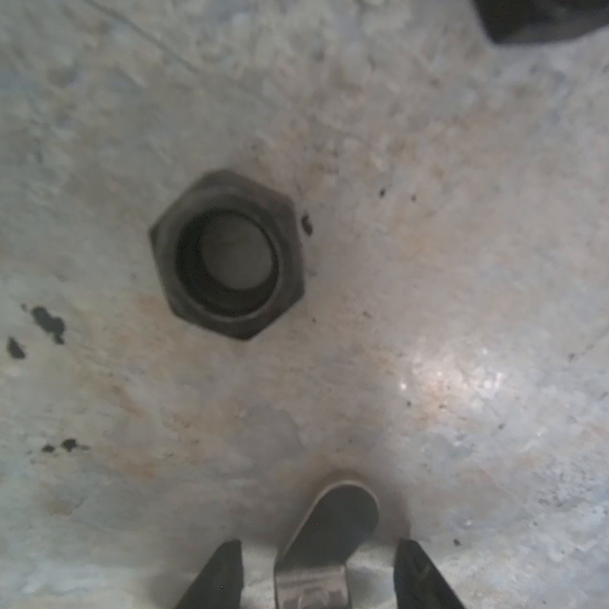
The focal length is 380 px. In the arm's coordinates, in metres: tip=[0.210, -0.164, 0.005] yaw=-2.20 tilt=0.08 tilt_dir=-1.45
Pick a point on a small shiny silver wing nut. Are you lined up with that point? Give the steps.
Small shiny silver wing nut: at (339, 520)
Where the gripper would land: (316, 561)
Error right in the picture ≈ 0.005 m
Error up in the picture ≈ 0.014 m
Picture right, in the arm's axes = (cos(yaw), sin(yaw)) = (cos(-2.20), sin(-2.20)) = (-0.589, -0.808)
Picture up, in the arm's axes = (-sin(yaw), cos(yaw)) = (0.808, -0.589)
Move = error right × picture right + error up × picture up = 0.005 × (-0.589, -0.808) + 0.014 × (0.808, -0.589) = (0.008, -0.012) m
Goal = tip + move = (0.210, -0.164) + (0.008, -0.012) = (0.218, -0.176) m
Length of the move = √(0.008² + (-0.012)²) = 0.014 m
Lined up (within 0.02 m)? 0.014 < 0.02, so yes
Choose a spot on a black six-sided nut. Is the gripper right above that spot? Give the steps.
Black six-sided nut: at (229, 253)
Where the gripper would land: (316, 561)
Error right in the picture ≈ -0.015 m
Error up in the picture ≈ 0.071 m
Picture right, in the arm's axes = (cos(yaw), sin(yaw)) = (cos(-2.20), sin(-2.20)) = (-0.589, -0.808)
Picture up, in the arm's axes = (-sin(yaw), cos(yaw)) = (0.808, -0.589)
Move = error right × picture right + error up × picture up = -0.015 × (-0.589, -0.808) + 0.071 × (0.808, -0.589) = (0.066, -0.030) m
Goal = tip + move = (0.210, -0.164) + (0.066, -0.030) = (0.276, -0.194) m
Length of the move = √(0.066² + (-0.030)²) = 0.072 m
Lined up (within 0.02 m)? 0.072 ≥ 0.02, so no
